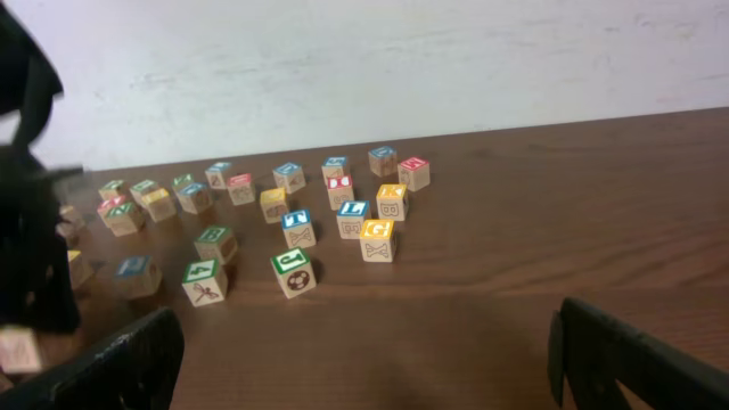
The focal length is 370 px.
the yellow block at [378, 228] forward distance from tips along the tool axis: 24.1 centimeters
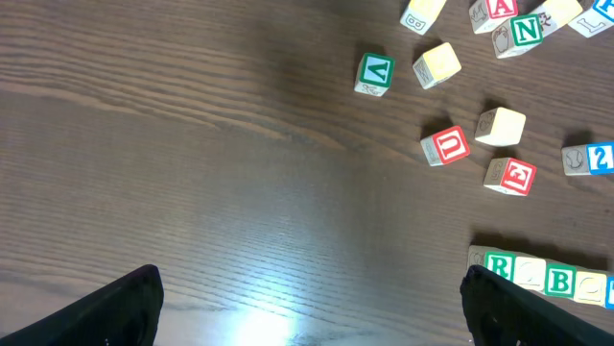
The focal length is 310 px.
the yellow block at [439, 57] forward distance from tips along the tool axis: 24.8 centimeters
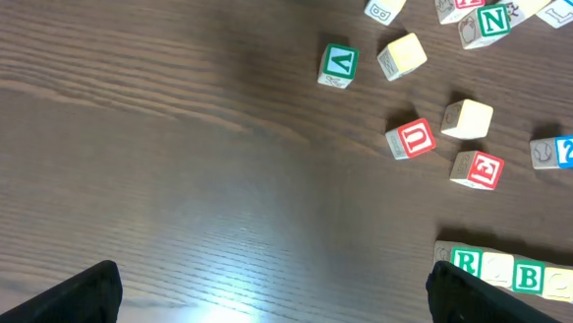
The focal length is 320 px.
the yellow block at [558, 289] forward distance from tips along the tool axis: 14.6 centimeters
